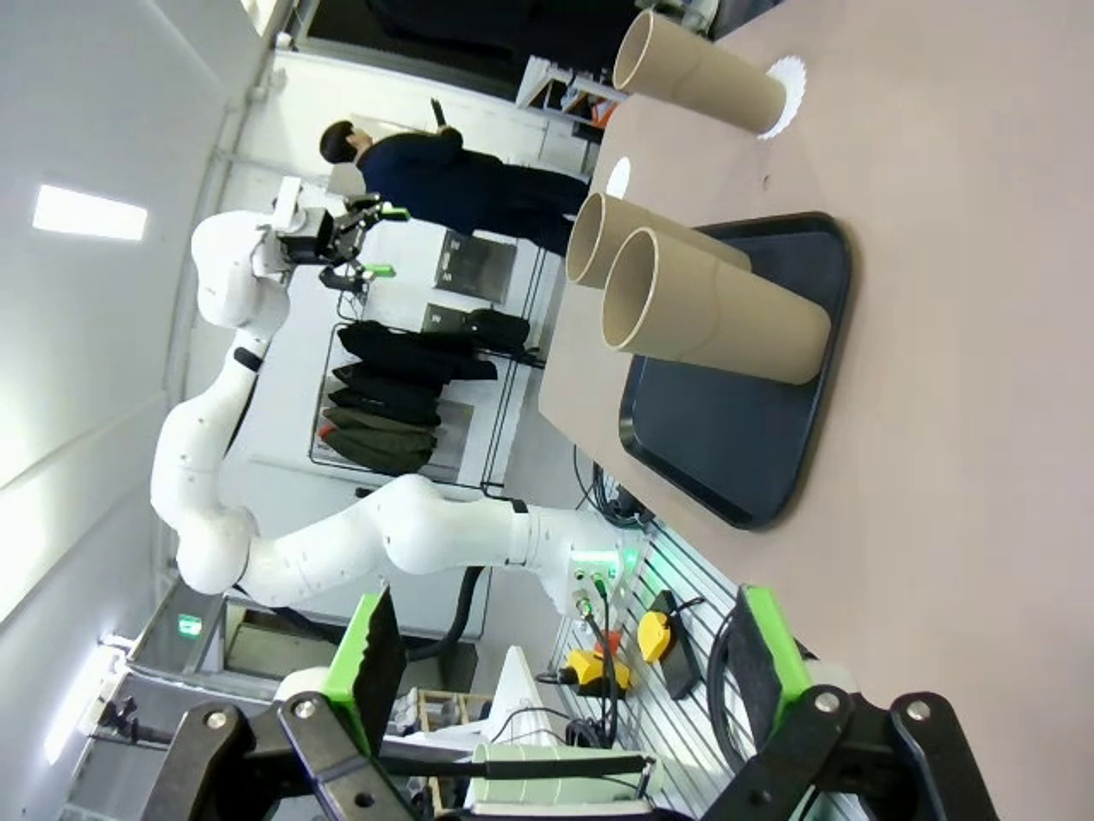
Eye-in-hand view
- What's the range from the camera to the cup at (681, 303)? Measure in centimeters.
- 38.1 cm
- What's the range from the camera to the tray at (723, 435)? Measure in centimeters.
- 55.2 cm
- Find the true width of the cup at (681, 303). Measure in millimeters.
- 73 mm
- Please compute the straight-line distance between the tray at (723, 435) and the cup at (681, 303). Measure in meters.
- 0.206 m
